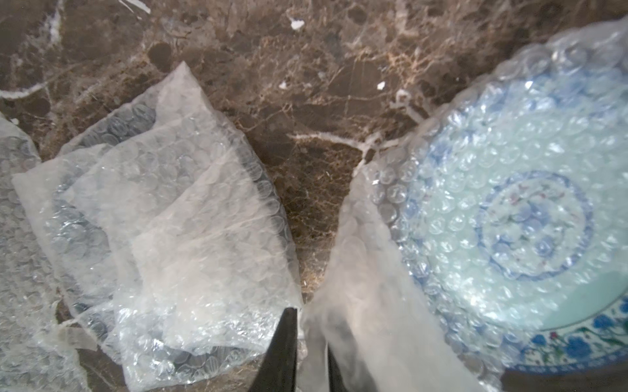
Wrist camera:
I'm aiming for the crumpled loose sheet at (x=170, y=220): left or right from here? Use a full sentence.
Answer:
To center on the crumpled loose sheet at (x=170, y=220), the arm must translate left.
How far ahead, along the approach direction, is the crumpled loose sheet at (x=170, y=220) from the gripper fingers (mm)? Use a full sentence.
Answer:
Moving straight along its axis, the tool tip reaches the level of the crumpled loose sheet at (x=170, y=220) after 35 millimeters.
